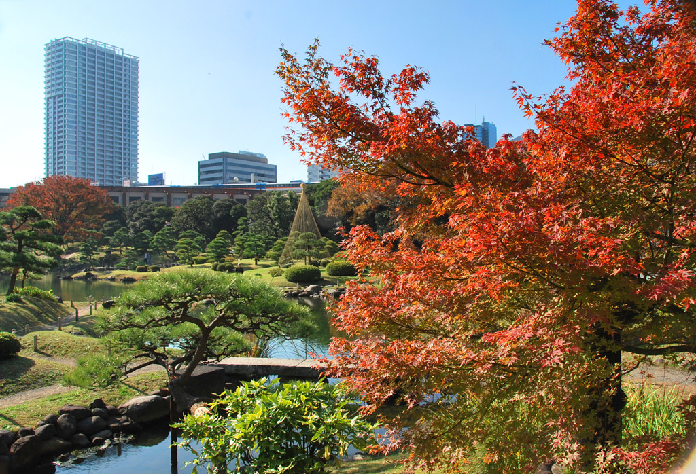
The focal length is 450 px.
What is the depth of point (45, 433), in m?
6.117
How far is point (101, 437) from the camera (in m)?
6.504
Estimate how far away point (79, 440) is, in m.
6.328
